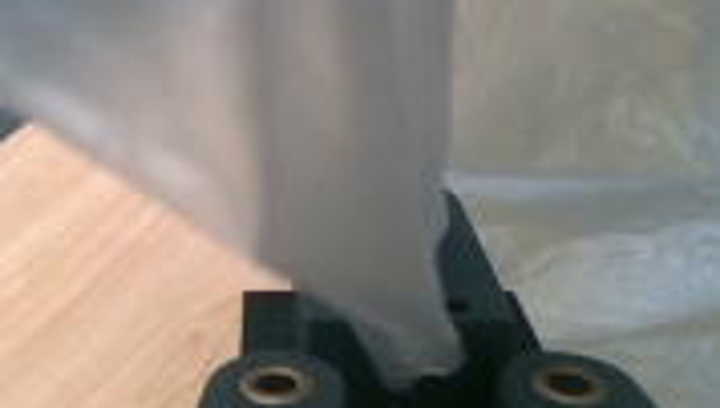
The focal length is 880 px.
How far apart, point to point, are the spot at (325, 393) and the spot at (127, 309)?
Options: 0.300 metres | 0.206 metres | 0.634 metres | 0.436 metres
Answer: 0.300 metres
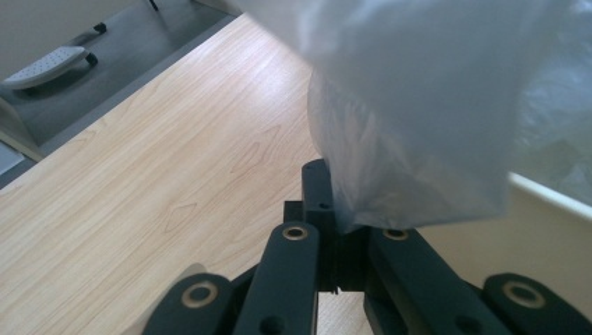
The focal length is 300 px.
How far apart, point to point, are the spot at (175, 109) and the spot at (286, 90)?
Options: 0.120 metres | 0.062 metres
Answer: 0.120 metres
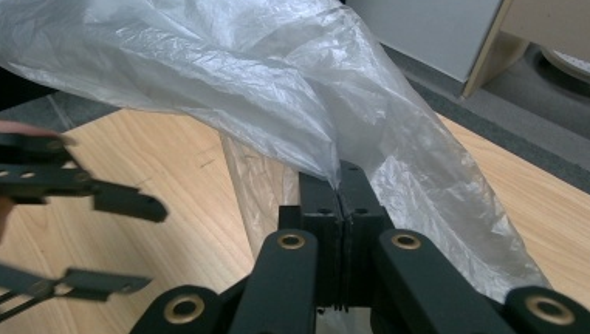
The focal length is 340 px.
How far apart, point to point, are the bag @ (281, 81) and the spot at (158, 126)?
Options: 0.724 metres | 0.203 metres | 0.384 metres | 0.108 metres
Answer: 0.384 metres
